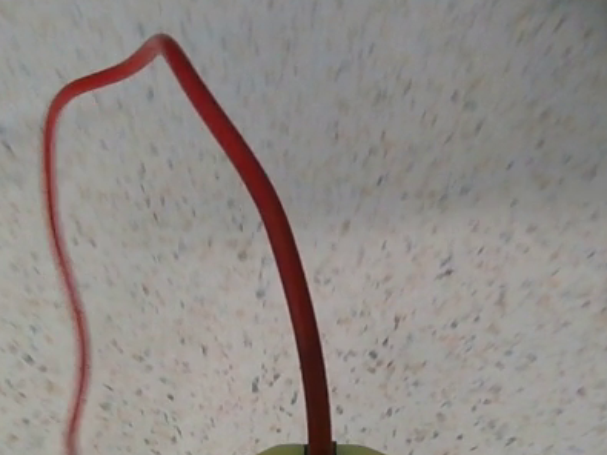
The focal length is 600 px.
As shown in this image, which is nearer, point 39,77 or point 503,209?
point 503,209

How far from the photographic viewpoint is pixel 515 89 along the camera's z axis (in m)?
0.244

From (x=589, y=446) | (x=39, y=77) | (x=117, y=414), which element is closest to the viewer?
(x=589, y=446)

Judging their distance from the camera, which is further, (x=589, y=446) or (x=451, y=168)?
(x=451, y=168)

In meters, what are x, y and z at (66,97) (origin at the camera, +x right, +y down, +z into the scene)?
(-0.106, -0.058, 0.274)

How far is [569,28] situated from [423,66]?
61mm

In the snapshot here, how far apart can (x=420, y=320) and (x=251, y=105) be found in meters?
0.115

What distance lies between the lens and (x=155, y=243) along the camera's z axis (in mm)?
253

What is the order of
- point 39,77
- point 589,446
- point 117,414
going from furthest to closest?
point 39,77, point 117,414, point 589,446

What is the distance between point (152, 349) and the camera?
0.799 ft

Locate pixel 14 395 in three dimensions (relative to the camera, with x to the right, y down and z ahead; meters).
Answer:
(-0.120, 0.070, 0.248)

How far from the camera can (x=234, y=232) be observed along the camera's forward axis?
0.249 metres

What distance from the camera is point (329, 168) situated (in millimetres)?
249

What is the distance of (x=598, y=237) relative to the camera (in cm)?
22.7

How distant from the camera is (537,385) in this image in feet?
0.716

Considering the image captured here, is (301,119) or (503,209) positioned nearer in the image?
(503,209)

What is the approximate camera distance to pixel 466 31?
0.829 ft

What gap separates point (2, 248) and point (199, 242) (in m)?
0.089

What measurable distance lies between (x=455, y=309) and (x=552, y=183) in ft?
0.205

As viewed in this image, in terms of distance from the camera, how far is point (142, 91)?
0.270 meters

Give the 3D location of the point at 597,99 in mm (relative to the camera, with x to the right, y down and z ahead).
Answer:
(117, -51, 238)

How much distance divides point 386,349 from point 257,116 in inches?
4.38

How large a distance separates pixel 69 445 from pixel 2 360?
0.047m
